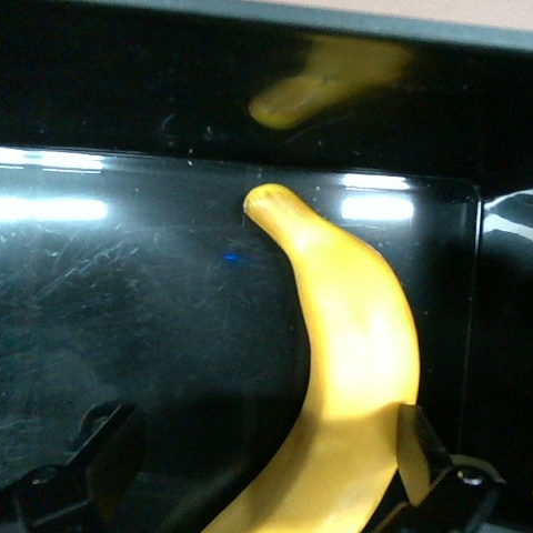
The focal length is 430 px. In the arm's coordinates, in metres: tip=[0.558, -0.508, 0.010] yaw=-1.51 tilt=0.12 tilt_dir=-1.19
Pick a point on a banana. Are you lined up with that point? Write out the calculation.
Banana: pixel (345, 424)
Where the gripper would land: (269, 420)
Offset right in the picture ≈ 0.026 m
Offset up in the picture ≈ 0.009 m
Picture right, in the arm's axes = (cos(yaw), sin(yaw)) = (cos(-1.51), sin(-1.51)) = (0.061, -0.998)
Picture up, in the arm's axes = (-sin(yaw), cos(yaw)) = (0.998, 0.061)
Move = offset right × picture right + offset up × picture up = 0.026 × (0.061, -0.998) + 0.009 × (0.998, 0.061) = (0.011, -0.025) m
Target = tip + move = (0.558, -0.508) + (0.011, -0.025) = (0.569, -0.533) m
Distance to move = √(0.011² + (-0.025)²) = 0.027 m
Lined up (within 0.02 m)? 0.027 ≥ 0.02, so no
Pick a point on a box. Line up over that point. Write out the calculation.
Box: pixel (72, 289)
Where the gripper would land: (269, 420)
Offset right in the picture ≈ -0.075 m
Offset up in the picture ≈ 0.057 m
Picture right, in the arm's axes = (cos(yaw), sin(yaw)) = (cos(-1.51), sin(-1.51)) = (0.061, -0.998)
Picture up, in the arm's axes = (-sin(yaw), cos(yaw)) = (0.998, 0.061)
Move = offset right × picture right + offset up × picture up = -0.075 × (0.061, -0.998) + 0.057 × (0.998, 0.061) = (0.052, 0.078) m
Target = tip + move = (0.558, -0.508) + (0.052, 0.078) = (0.610, -0.430) m
Distance to move = √(0.052² + 0.078²) = 0.094 m
Lined up before the move (within 0.02 m)? 0.094 ≥ 0.02, so no
